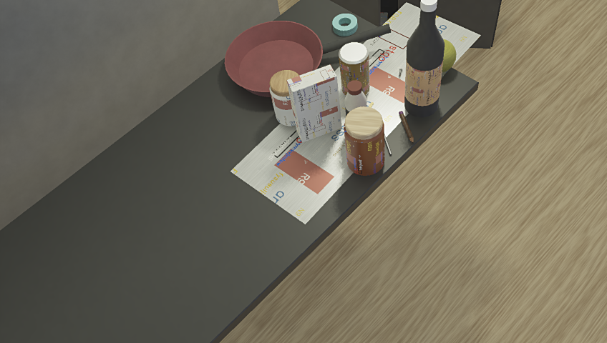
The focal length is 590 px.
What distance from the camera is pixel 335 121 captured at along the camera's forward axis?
1.314 meters

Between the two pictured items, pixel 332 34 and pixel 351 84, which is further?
pixel 332 34

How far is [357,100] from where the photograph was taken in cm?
122.6

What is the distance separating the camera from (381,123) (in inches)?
45.65

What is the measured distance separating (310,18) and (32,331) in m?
0.985

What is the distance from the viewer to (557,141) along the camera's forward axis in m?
2.377

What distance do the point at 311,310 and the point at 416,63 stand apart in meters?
1.162

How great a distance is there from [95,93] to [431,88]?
0.836 meters

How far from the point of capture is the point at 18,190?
149.9 centimetres

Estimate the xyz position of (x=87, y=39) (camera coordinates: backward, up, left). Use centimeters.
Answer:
(-140.3, 31.2, 50.9)

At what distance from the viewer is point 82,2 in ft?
4.396

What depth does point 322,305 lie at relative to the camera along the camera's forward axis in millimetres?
2105

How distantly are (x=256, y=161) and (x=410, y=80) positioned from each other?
37.7 cm

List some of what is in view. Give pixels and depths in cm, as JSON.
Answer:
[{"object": "box", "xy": [315, 103], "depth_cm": 124.3}, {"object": "pen", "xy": [406, 126], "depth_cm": 131.1}, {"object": "can", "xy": [354, 66], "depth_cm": 129.3}]

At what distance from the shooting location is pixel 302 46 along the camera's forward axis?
1.498 m

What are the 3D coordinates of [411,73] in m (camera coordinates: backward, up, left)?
(-1.235, 0.203, -0.225)

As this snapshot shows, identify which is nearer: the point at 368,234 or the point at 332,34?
the point at 332,34

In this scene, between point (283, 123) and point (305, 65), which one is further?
point (305, 65)
